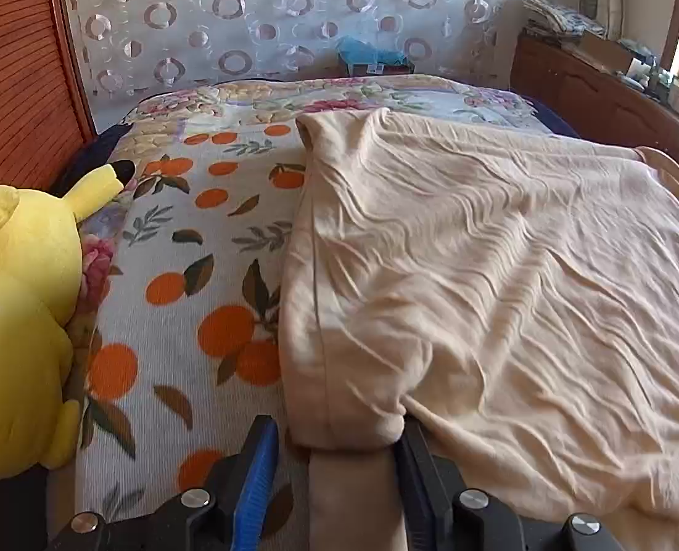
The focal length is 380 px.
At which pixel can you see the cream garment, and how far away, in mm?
[518,291], 162 mm

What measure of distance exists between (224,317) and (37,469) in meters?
0.372

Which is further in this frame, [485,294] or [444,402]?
[485,294]

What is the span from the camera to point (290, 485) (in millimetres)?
109

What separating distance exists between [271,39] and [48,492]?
1.932 metres

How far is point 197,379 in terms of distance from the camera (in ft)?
0.441

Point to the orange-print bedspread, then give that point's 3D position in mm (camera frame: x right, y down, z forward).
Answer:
(197, 304), at (-63, 11, 160)

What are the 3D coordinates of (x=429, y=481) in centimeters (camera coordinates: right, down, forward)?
(2.1, 4.7, 7.7)

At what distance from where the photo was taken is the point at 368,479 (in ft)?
0.331

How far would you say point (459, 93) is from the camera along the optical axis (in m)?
1.180

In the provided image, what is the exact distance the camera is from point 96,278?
45.0 cm

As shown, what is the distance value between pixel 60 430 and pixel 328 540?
38.6 centimetres

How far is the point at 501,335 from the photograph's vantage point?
0.143 meters

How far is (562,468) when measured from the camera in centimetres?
10.6

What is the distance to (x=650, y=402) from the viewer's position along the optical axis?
12.8 centimetres

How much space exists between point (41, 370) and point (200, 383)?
315 millimetres

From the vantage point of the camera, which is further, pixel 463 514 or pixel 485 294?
pixel 485 294

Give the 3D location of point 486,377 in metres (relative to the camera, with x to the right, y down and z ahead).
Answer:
(0.054, 0.036, 0.129)

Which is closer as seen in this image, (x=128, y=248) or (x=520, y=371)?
(x=520, y=371)
